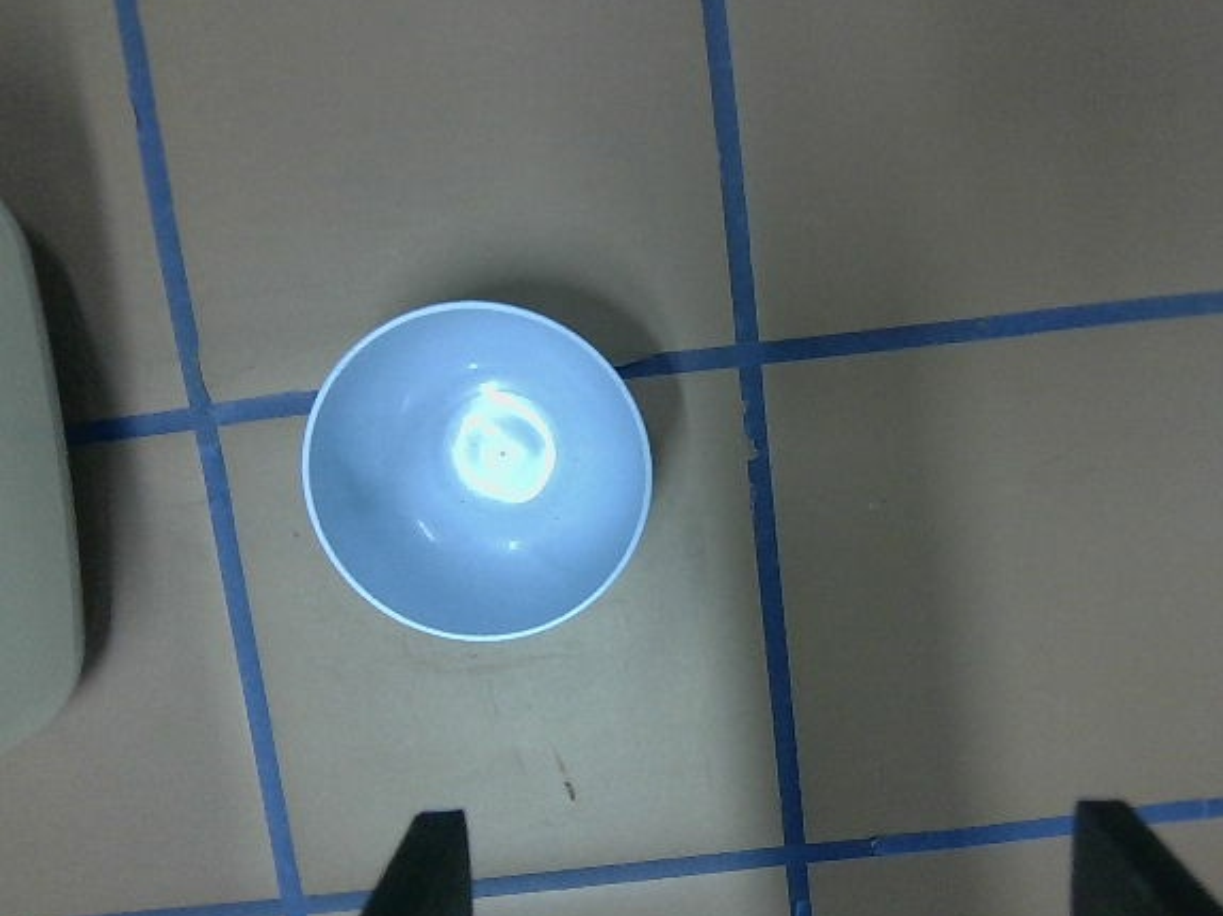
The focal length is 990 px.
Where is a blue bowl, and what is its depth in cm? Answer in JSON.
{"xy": [480, 469], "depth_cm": 43.6}
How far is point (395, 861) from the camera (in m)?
0.128
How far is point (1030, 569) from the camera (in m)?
0.450
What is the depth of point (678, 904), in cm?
47.5
